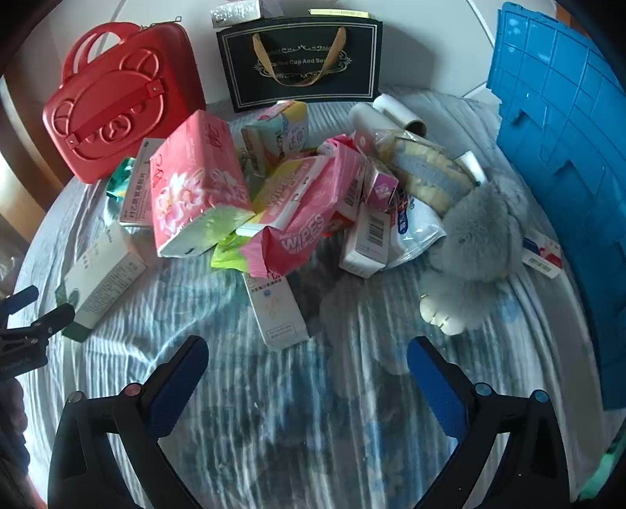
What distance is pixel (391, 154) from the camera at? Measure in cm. 20.3
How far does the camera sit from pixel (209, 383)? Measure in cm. 16.6
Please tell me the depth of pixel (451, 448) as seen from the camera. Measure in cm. 12.5
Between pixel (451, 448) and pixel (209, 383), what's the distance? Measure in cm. 20.3
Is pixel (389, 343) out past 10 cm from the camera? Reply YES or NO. YES
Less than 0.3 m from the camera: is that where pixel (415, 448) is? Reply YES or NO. YES
